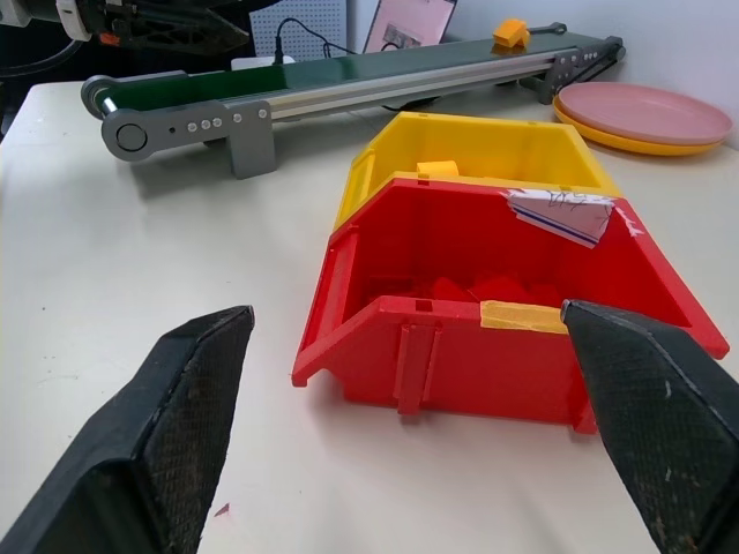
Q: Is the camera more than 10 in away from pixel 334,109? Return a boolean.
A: True
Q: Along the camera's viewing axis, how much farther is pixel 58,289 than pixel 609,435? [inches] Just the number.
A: 8.6
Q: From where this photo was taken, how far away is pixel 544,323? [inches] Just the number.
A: 7.4
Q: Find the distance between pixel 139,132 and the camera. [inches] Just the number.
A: 14.3
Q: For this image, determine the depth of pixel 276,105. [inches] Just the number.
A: 16.5
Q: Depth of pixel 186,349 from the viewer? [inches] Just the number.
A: 2.9
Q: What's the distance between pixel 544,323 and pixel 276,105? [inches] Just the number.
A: 13.0
